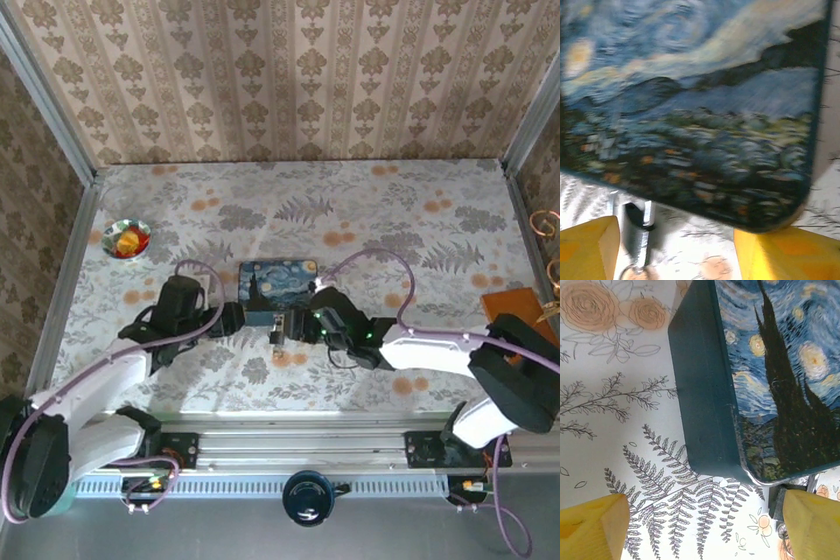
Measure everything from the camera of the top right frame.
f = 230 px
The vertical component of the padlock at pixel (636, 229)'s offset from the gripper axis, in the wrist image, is 4.8 centimetres down.
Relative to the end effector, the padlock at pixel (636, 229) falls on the left.
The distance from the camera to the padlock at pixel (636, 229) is 15.3 centimetres.
